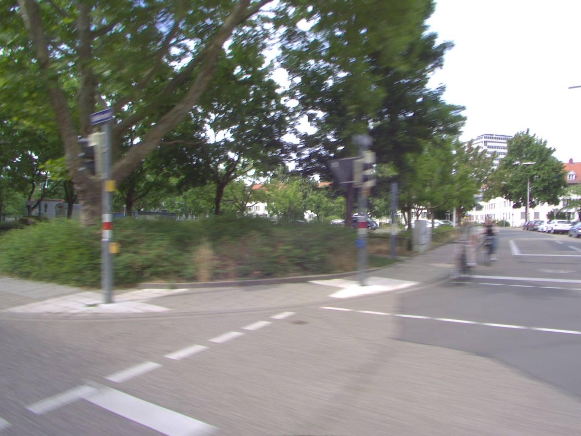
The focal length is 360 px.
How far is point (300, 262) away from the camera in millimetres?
9197

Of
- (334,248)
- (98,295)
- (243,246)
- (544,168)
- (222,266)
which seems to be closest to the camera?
(98,295)

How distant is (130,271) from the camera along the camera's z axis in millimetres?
8296

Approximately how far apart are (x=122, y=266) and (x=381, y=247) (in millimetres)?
11450

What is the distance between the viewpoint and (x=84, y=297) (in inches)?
295

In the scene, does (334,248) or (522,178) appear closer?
(334,248)

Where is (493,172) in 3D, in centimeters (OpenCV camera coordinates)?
(2501, -537, 4293)

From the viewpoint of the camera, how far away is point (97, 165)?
6.57m

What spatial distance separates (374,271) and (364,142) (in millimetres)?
3984

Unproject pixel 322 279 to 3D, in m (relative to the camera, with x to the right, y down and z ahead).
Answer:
(0.85, 1.54, 9.20)

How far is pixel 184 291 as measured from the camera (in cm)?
795

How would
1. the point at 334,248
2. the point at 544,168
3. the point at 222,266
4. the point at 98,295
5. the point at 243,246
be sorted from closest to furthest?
the point at 98,295 < the point at 222,266 < the point at 243,246 < the point at 334,248 < the point at 544,168

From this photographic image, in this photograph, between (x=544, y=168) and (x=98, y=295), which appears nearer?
(x=98, y=295)

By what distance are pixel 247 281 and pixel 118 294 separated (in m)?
2.75

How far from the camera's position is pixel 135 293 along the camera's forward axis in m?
7.89

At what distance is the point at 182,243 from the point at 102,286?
7.22 feet

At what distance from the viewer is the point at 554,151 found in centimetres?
6565

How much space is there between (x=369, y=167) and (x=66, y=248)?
731cm

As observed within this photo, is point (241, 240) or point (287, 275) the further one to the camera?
point (241, 240)

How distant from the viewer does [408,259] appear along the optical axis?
1432 centimetres

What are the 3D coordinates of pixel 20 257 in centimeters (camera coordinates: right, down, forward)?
(-703, 99, 960)

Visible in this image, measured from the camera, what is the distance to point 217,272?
8.53 m

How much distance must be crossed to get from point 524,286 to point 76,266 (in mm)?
10745
